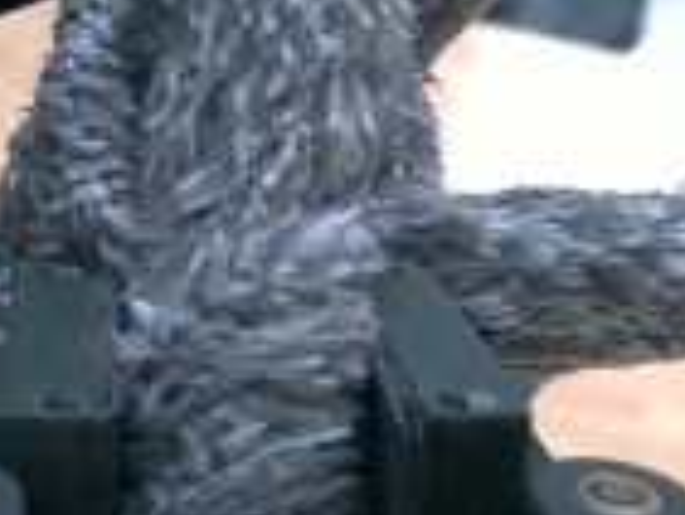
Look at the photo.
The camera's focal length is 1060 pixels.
Prompt: Depth of the spot seen at (293, 216) from the viewer?
Response: The depth is 9.2 cm.

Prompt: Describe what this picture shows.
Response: A close-up shows a grey, shaggy, plush-looking item between two dark gripper jaws, with a light tan surface and a bright white area behind it.

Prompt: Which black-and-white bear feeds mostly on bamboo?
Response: The giant panda feeds mostly on bamboo.

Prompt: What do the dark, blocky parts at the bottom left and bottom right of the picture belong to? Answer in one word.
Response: Gripper

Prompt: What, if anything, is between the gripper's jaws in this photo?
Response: Part of a soft, grey, shaggy item is between the jaws.

